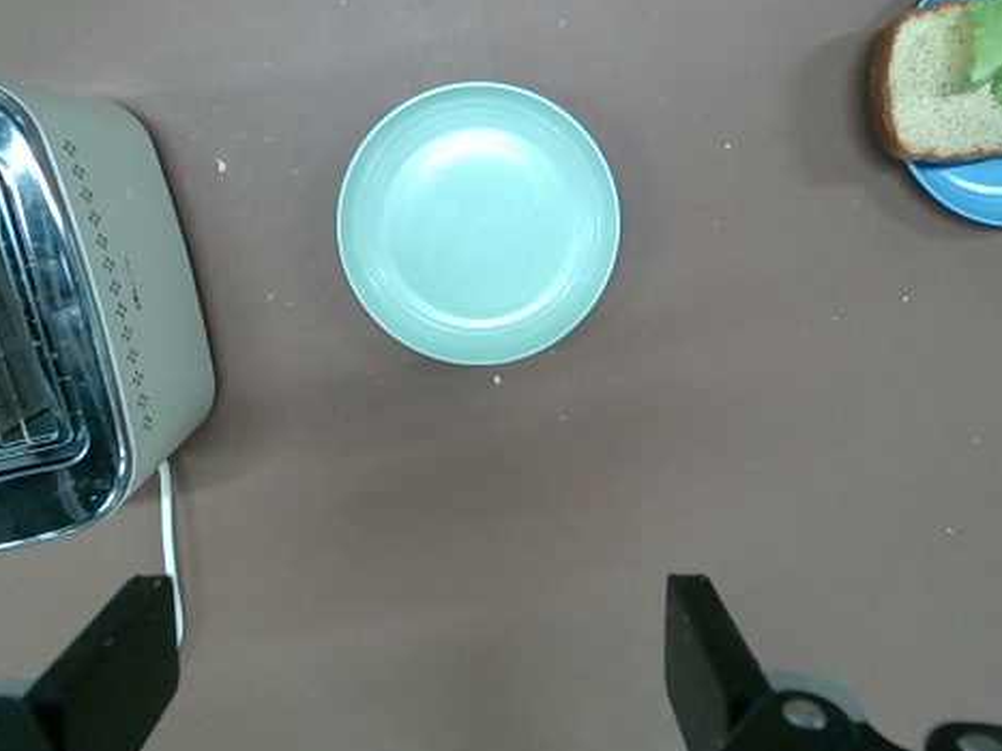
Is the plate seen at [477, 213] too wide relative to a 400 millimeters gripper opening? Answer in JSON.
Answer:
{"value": false}
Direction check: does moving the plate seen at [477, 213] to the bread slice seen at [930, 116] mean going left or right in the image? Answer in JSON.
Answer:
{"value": "right"}
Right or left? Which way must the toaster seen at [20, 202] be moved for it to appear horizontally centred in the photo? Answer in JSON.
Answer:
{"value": "right"}
